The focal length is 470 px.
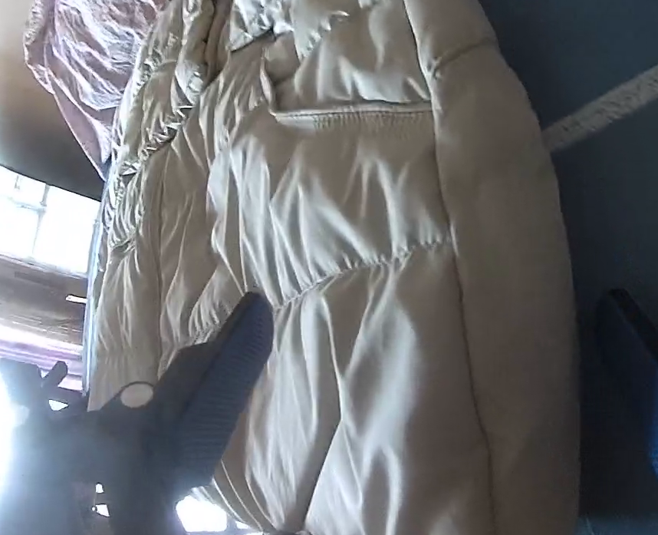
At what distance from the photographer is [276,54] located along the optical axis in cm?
22.4

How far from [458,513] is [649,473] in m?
0.051

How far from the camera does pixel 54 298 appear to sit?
311.6 cm

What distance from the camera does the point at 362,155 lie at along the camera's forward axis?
135 millimetres

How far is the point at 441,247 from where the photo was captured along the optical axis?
10.3 centimetres

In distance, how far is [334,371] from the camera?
0.131m

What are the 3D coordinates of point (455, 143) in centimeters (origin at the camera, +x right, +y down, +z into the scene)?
(3.0, -3.0, 10.8)

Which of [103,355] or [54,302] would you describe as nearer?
[103,355]

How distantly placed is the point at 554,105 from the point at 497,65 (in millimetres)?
30

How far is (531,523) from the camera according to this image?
0.090m

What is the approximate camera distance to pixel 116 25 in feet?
1.873

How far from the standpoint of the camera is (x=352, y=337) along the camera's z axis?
0.121 m

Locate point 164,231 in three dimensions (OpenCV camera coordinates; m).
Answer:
(-0.113, -0.020, 0.309)

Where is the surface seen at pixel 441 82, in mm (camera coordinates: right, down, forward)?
(30, -50, 118)

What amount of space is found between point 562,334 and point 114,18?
692 mm

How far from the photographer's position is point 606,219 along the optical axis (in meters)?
0.113

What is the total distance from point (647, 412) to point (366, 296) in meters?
0.073

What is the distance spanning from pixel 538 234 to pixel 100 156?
0.978 meters

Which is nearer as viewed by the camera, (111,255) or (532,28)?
(532,28)

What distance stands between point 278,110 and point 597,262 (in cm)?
14.3

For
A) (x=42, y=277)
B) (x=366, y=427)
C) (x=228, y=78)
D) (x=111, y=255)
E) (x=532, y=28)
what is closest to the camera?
(x=366, y=427)

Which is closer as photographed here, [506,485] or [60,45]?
[506,485]

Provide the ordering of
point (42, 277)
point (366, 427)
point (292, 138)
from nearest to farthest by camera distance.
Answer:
point (366, 427) → point (292, 138) → point (42, 277)
